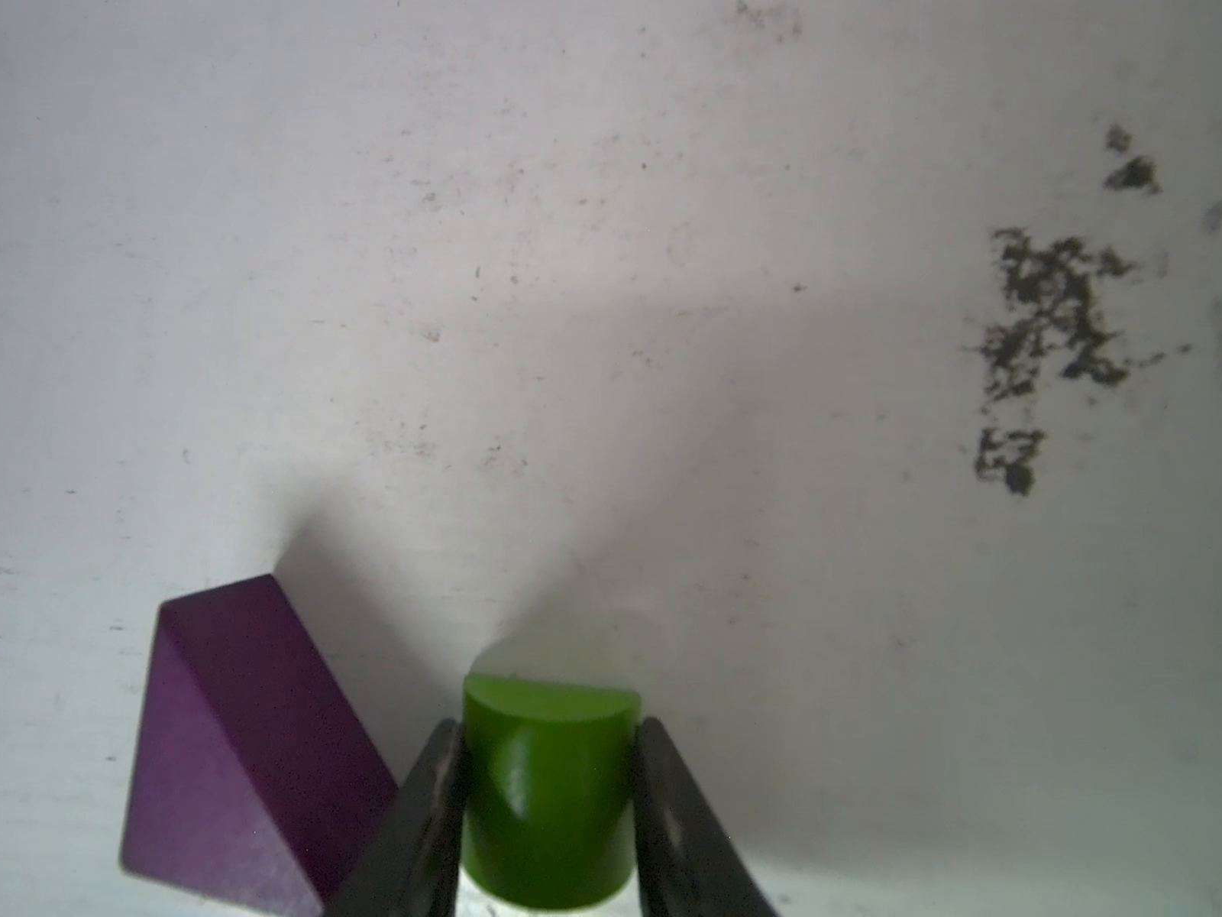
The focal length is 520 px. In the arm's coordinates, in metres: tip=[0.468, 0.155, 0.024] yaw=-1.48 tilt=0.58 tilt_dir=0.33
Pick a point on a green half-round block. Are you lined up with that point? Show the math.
Green half-round block: at (547, 809)
Where the gripper would land: (551, 748)
Offset right in the picture ≈ 0.002 m
Offset up in the picture ≈ -0.005 m
Picture right, in the arm's axes = (cos(yaw), sin(yaw)) = (cos(-1.48), sin(-1.48)) = (0.091, -0.996)
Picture up, in the arm's axes = (-sin(yaw), cos(yaw)) = (0.996, 0.091)
Move = offset right * picture right + offset up * picture up = 0.002 * (0.091, -0.996) + (-0.005) * (0.996, 0.091) = (-0.005, -0.002) m
Goal = tip + move = (0.468, 0.155) + (-0.005, -0.002) = (0.463, 0.153) m
Length of the move = sqrt((-0.005)^2 + (-0.002)^2) = 0.005 m
Lined up (within 0.02 m)? 0.005 < 0.02, so yes
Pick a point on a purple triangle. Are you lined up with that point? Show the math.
Purple triangle: at (238, 753)
Where the gripper would land: (551, 748)
Offset right in the picture ≈ -0.049 m
Offset up in the picture ≈ 0.003 m
Picture right, in the arm's axes = (cos(yaw), sin(yaw)) = (cos(-1.48), sin(-1.48)) = (0.091, -0.996)
Picture up, in the arm's axes = (-sin(yaw), cos(yaw)) = (0.996, 0.091)
Move = offset right * picture right + offset up * picture up = -0.049 * (0.091, -0.996) + 0.003 * (0.996, 0.091) = (-0.001, 0.049) m
Goal = tip + move = (0.468, 0.155) + (-0.001, 0.049) = (0.467, 0.204) m
Length of the move = sqrt((-0.001)^2 + 0.049^2) = 0.049 m
Lined up (within 0.02 m)? 0.049 >= 0.02, so no
